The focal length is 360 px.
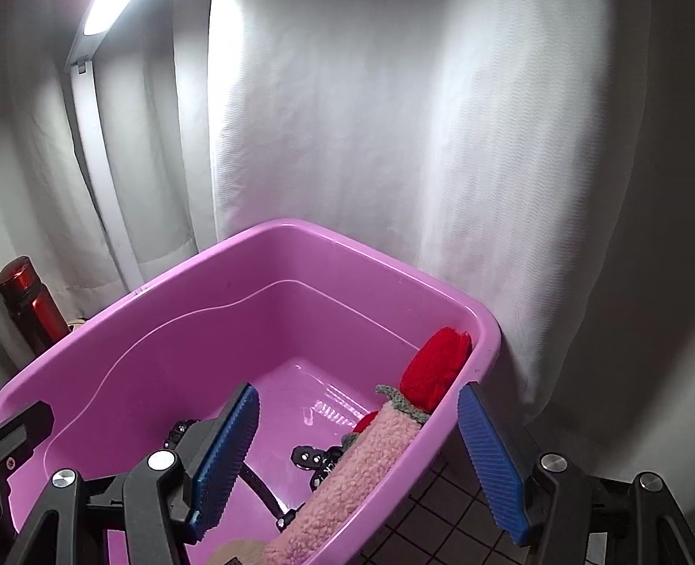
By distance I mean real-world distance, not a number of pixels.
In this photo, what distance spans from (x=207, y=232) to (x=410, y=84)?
1.195ft

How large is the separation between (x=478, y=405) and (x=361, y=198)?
0.880 feet

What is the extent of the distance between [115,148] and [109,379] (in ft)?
1.000

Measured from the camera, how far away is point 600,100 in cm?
11.8

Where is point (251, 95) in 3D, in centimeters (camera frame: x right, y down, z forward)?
(-7.9, -15.4, 26.1)

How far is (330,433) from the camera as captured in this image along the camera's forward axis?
36.4 cm

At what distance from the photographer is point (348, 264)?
0.324m

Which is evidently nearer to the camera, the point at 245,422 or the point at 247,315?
the point at 245,422

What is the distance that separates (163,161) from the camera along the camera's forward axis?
0.462 meters

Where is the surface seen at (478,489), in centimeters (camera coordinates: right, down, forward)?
(13.6, 21.4, 31.3)

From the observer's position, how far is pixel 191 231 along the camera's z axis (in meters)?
0.563

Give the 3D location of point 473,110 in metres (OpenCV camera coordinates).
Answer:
(0.077, -0.108, 0.196)

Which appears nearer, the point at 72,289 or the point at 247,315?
the point at 247,315

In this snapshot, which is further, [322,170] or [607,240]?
[322,170]

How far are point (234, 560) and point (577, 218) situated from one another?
1.121 feet

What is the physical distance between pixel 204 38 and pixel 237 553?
51.5 centimetres

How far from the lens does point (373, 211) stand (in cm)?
34.2

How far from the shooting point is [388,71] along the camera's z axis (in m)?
0.261

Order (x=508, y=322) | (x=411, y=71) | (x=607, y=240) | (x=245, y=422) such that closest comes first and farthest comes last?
(x=245, y=422) → (x=607, y=240) → (x=508, y=322) → (x=411, y=71)

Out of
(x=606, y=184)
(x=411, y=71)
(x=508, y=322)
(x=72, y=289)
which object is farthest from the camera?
(x=72, y=289)

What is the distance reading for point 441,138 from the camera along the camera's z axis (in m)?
0.245

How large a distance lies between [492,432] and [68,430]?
1.083ft

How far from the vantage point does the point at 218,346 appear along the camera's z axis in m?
0.349
